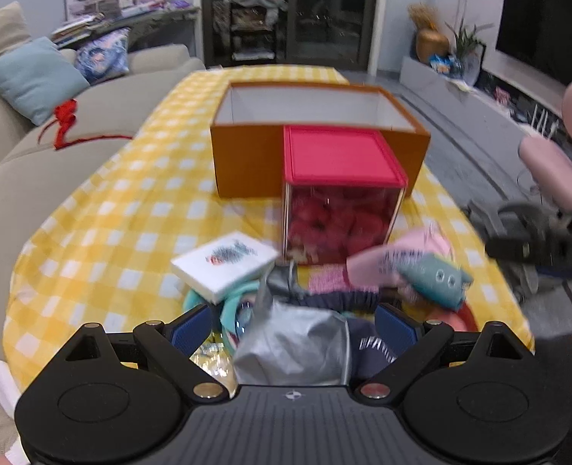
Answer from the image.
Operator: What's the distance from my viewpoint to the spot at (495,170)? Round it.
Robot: 126 cm
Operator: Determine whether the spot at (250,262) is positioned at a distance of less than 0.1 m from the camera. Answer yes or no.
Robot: no
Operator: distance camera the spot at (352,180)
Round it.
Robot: 24 cm
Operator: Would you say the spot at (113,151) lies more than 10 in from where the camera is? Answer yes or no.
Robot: yes
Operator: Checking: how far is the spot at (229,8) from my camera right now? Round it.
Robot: 181 cm
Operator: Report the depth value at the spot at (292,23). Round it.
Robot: 212 cm
